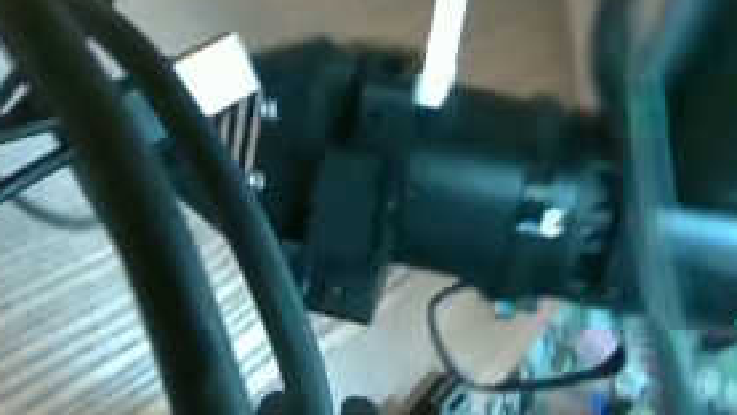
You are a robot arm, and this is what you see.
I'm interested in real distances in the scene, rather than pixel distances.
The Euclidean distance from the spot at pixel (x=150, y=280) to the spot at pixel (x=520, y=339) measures 73.9 centimetres.
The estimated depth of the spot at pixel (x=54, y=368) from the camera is 36.6 centimetres.
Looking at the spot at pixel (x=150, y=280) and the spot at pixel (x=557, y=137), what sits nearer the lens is the spot at pixel (x=150, y=280).
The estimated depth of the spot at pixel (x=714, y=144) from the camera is 19.9 centimetres.
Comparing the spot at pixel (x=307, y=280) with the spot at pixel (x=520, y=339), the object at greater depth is the spot at pixel (x=520, y=339).
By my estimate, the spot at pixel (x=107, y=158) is 6.7 centimetres from the camera.
